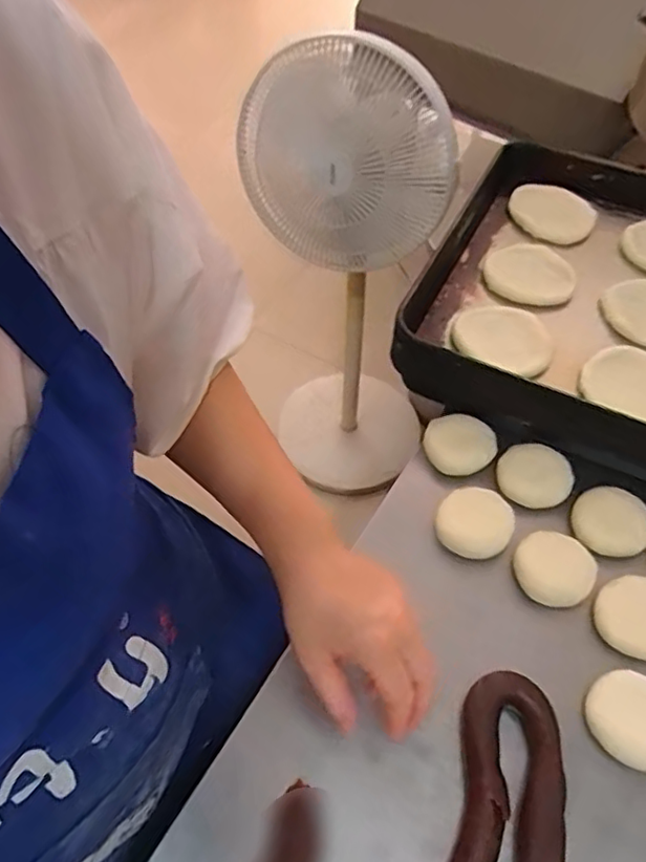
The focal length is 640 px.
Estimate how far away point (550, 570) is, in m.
0.550
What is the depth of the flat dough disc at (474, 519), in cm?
58.4
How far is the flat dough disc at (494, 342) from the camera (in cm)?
66.9
